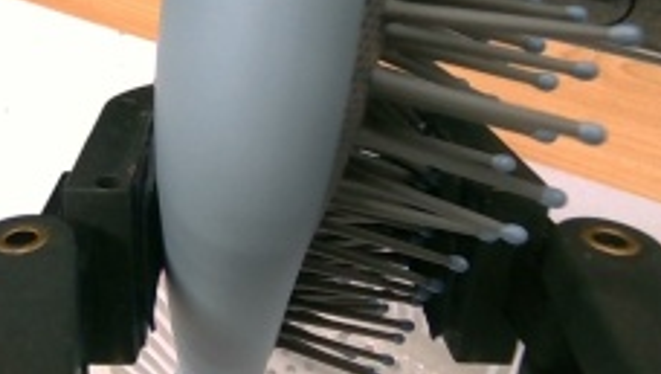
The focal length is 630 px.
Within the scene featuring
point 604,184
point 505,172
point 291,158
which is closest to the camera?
point 291,158

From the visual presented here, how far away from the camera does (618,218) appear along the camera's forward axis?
29.5cm

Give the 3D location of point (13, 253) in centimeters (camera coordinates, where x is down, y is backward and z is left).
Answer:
(0.8, -6.6, 3.5)

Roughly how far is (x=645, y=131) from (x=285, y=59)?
0.325m

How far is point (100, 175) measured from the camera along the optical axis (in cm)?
7.6

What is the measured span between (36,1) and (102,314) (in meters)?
0.452

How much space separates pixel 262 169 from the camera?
6.1 centimetres

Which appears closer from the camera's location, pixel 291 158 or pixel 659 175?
pixel 291 158

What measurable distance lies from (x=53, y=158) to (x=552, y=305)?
32.2 cm

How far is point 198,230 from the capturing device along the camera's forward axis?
6.7 centimetres

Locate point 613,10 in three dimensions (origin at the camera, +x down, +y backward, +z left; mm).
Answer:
(-339, -1263, -528)

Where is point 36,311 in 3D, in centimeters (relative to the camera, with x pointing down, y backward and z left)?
(1.2, -5.8, 2.8)

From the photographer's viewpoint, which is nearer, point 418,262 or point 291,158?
point 291,158

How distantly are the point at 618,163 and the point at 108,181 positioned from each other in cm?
30.4

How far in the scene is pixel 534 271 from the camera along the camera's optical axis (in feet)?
0.274

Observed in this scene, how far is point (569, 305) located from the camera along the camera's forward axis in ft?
0.237

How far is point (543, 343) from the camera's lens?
81 mm

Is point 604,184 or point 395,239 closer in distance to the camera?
point 395,239

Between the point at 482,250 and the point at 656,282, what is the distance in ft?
0.062

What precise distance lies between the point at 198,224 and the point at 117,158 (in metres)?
0.020

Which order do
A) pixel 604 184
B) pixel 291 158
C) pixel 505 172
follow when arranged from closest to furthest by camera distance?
pixel 291 158
pixel 505 172
pixel 604 184

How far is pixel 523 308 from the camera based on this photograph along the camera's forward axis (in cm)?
8.5

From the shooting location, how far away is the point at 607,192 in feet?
0.991
